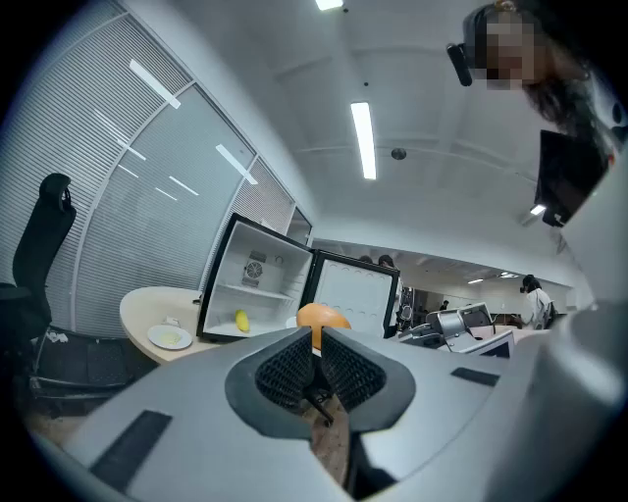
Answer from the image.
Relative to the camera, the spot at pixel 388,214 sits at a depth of 2730 millimeters.
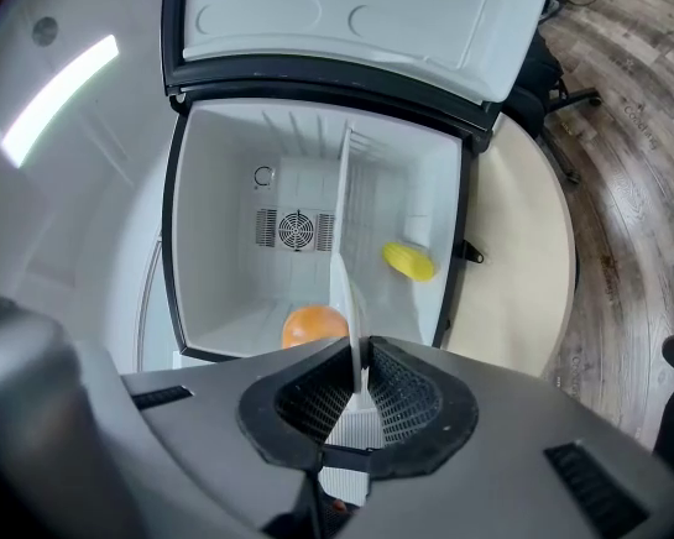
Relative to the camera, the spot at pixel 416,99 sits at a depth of 148 millimeters.
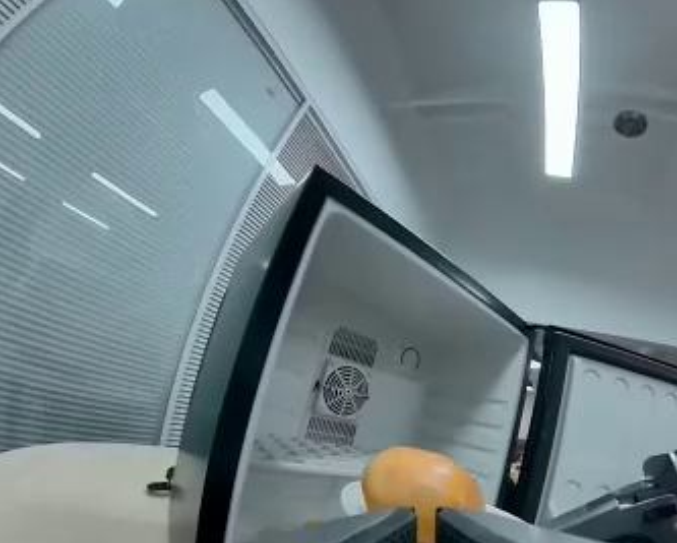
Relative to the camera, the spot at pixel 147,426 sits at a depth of 1018 millimeters.
